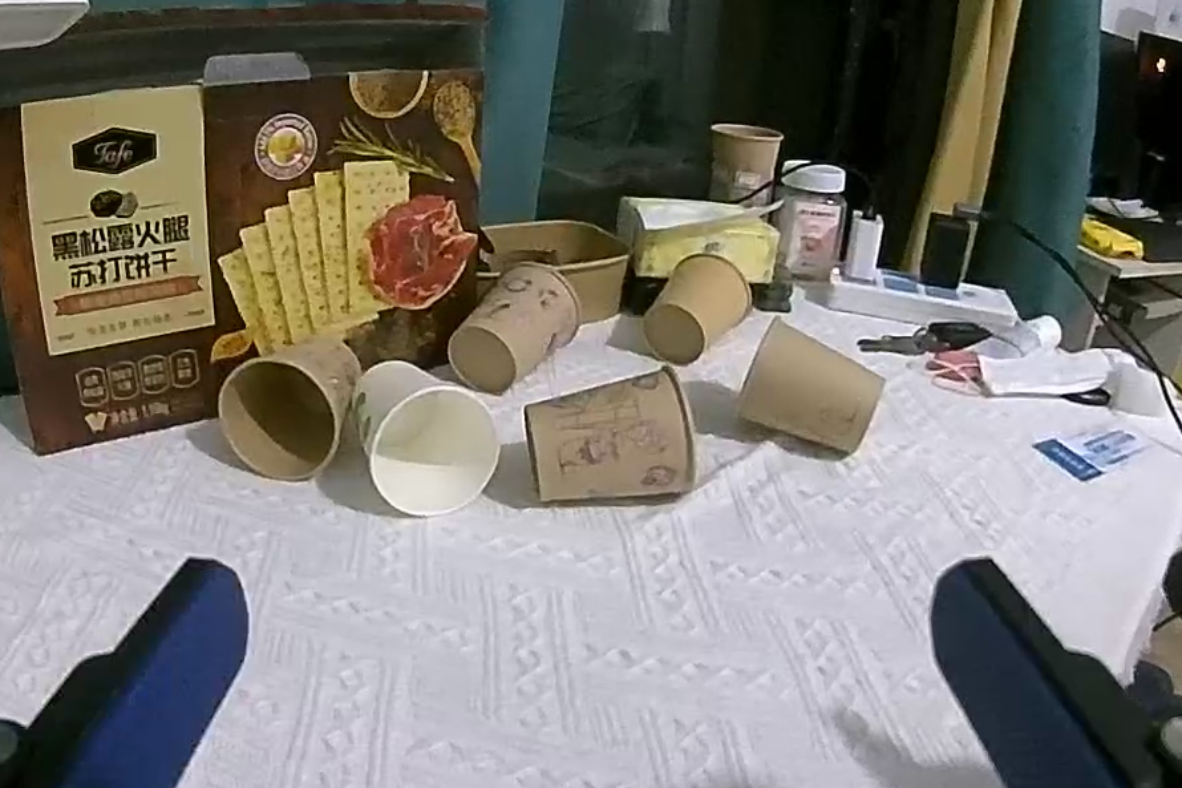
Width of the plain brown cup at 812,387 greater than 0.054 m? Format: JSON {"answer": true}
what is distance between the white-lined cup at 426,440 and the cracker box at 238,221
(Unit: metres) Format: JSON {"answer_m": 0.181}
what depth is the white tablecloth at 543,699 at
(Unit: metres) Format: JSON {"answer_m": 0.315}
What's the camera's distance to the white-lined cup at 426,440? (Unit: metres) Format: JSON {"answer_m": 0.426}
